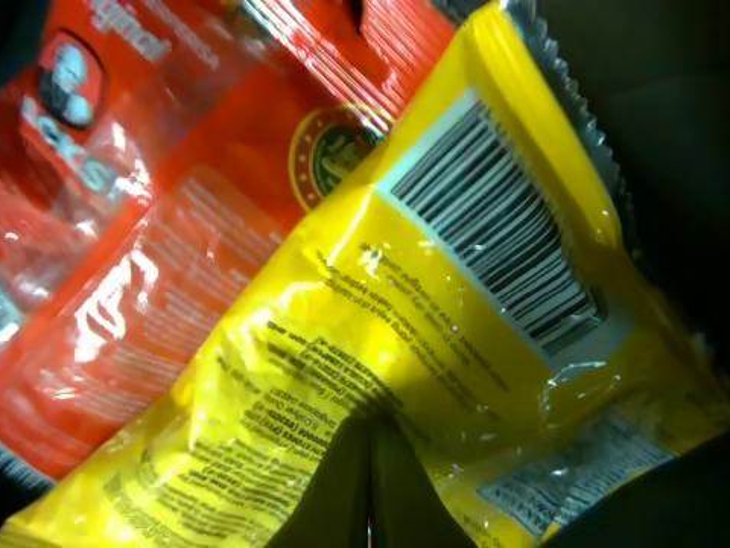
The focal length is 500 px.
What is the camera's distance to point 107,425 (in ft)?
0.346

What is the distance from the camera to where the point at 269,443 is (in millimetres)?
91

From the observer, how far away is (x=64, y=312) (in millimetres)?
98

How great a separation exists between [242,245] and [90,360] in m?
0.040

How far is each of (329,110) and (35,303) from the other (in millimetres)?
71

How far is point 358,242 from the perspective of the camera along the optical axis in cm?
8.0

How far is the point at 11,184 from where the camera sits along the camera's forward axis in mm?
100

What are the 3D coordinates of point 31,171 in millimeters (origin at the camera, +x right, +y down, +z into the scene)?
(-68, -21, 99)

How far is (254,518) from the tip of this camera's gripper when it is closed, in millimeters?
26

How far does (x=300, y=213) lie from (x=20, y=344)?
6.6 cm

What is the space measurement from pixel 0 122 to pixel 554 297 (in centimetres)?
11.5

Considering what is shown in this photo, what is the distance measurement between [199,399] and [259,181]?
42 millimetres

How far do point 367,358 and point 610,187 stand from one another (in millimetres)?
48

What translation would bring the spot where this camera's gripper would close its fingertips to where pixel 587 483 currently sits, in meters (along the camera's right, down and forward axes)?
(0.045, 0.007, 0.003)

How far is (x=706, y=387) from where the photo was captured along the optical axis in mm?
92

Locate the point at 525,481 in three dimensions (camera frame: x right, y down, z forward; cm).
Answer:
(3.2, 4.1, 9.7)

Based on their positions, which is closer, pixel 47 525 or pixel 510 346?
pixel 510 346

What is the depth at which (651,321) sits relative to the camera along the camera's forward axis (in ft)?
0.283

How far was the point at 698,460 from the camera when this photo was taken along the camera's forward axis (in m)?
0.096

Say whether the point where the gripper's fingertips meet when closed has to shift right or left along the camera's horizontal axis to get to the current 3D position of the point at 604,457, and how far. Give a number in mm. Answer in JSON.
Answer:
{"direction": "right", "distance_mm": 48}

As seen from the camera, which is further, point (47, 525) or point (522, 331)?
point (47, 525)

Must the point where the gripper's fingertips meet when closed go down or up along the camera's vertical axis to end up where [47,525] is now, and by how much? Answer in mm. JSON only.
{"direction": "down", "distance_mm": 21}

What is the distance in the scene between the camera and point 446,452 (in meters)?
0.096

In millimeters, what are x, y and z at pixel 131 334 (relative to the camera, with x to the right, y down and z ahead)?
(-46, 12, 97)
